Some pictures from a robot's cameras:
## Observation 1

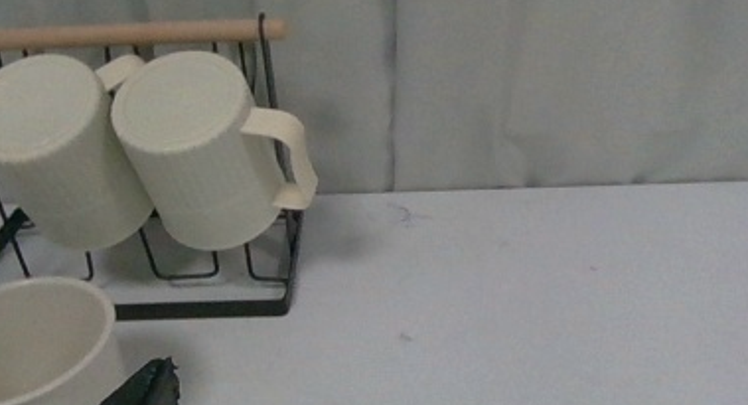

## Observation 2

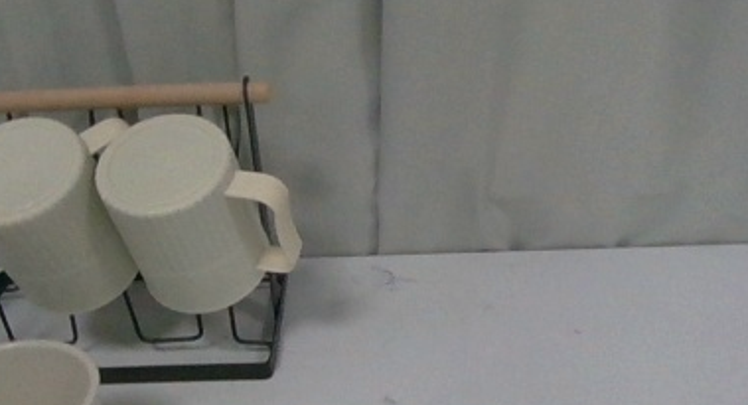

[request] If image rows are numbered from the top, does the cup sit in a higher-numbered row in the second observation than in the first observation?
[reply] yes
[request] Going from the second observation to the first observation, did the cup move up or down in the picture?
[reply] up
